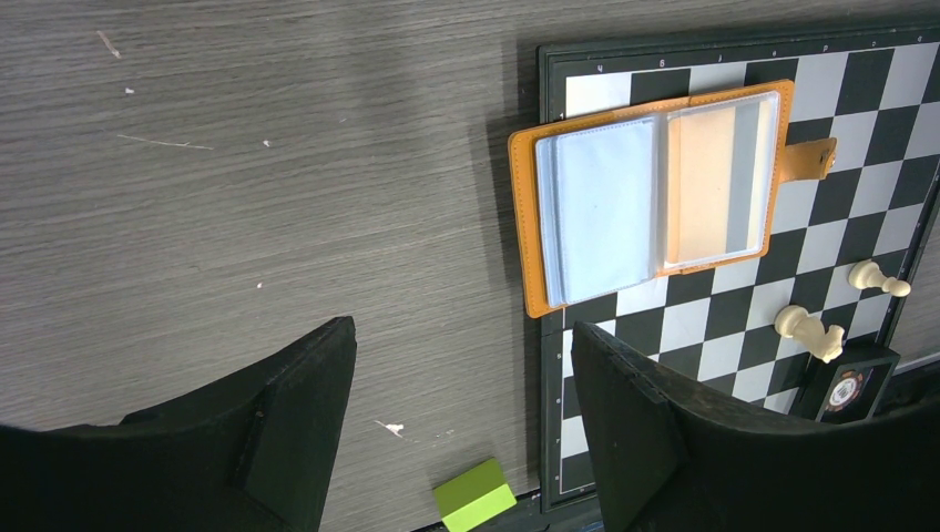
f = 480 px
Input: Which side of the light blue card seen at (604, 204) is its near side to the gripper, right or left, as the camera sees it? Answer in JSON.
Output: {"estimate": "left"}
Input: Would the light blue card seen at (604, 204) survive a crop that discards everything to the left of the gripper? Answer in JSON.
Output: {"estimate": "yes"}
